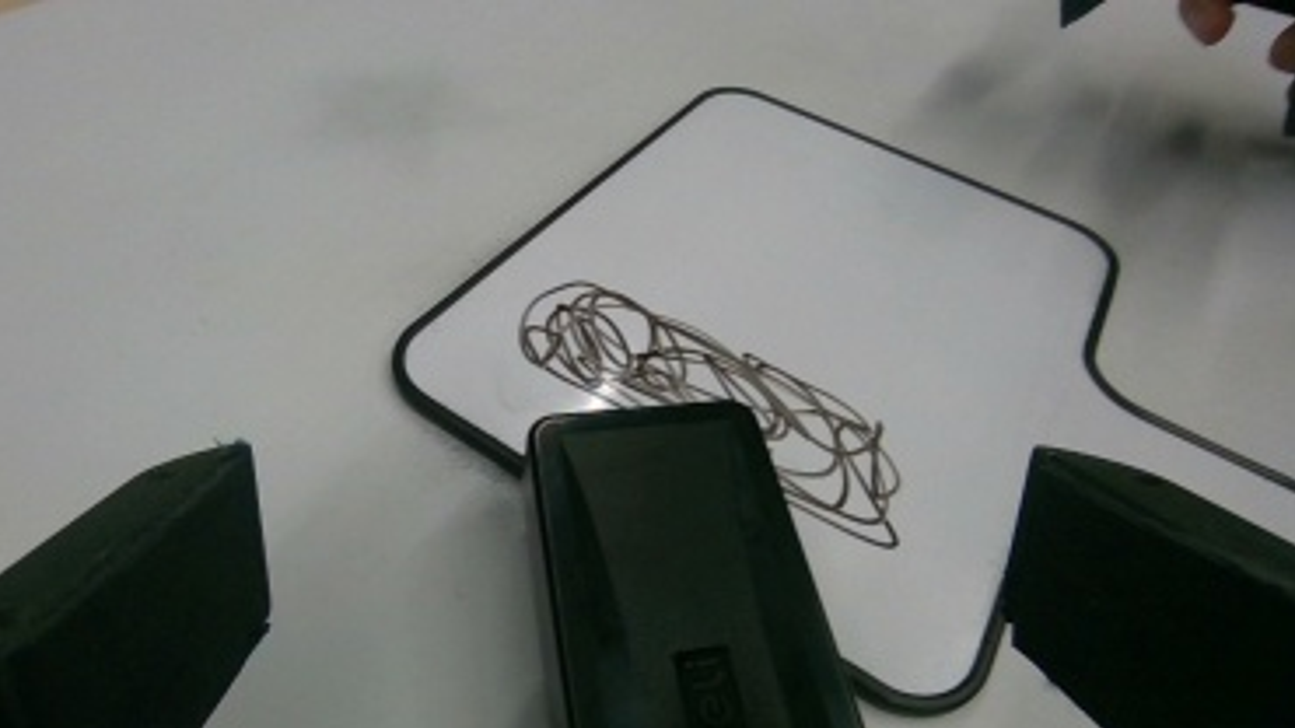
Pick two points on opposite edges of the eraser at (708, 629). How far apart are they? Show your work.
True span ≈ 4.9 cm
Edges: (557, 651), (824, 613)
Span in the image = sqrt((824 - 557)^2 + (651 - 613)^2) = 270 px
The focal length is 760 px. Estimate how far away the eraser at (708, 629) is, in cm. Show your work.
Distance = focal length * true span / span in the image = 760 * 4.9 / 270 = 13.8 cm
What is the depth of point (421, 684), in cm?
15.4
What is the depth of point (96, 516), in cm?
7.1
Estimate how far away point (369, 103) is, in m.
0.287
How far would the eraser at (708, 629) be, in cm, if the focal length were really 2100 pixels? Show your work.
Distance = focal length * true span / span in the image = 2100 * 4.9 / 270 = 38.1 cm
